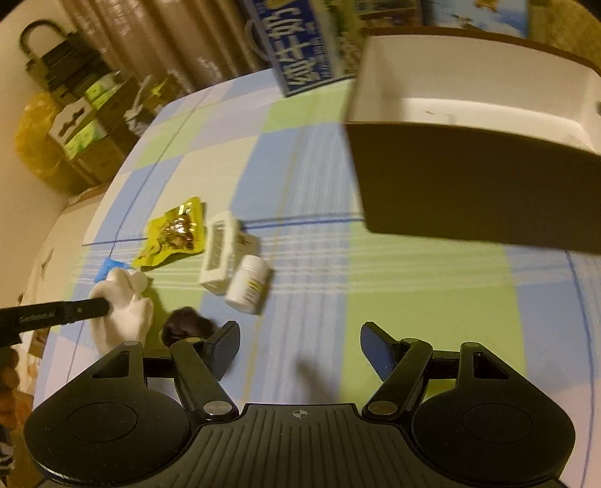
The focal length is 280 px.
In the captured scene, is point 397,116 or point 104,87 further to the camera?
point 104,87

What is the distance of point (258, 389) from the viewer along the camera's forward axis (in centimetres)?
20.8

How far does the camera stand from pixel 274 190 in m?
0.32

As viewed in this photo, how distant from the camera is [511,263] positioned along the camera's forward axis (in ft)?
0.63

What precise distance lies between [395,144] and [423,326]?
0.13 m

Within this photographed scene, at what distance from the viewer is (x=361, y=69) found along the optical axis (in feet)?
0.67

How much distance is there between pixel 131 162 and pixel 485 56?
2.147 ft

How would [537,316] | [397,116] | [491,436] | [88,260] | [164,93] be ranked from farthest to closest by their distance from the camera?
[164,93] → [88,260] → [397,116] → [537,316] → [491,436]

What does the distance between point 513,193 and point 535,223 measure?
0.148 ft

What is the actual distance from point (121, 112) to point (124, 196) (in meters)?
0.81

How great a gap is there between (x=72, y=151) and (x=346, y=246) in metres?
1.26

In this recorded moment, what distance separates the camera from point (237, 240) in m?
0.27

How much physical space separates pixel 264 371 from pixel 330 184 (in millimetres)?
201

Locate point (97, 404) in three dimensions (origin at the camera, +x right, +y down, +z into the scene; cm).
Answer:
(-4.8, 3.5, 4.8)

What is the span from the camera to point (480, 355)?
73mm

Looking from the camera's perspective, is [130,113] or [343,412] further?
[130,113]

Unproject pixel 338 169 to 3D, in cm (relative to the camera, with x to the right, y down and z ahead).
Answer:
(4.5, -10.1, 30.3)

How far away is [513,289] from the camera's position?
182mm

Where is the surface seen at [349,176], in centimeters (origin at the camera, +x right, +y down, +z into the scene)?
(5.5, -9.1, 29.3)

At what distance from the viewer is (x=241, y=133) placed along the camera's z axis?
0.41 m

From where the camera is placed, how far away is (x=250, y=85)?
50.1 centimetres

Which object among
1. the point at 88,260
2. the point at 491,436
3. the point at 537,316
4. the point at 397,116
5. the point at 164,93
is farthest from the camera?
the point at 164,93

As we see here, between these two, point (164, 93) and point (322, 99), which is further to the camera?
point (164, 93)
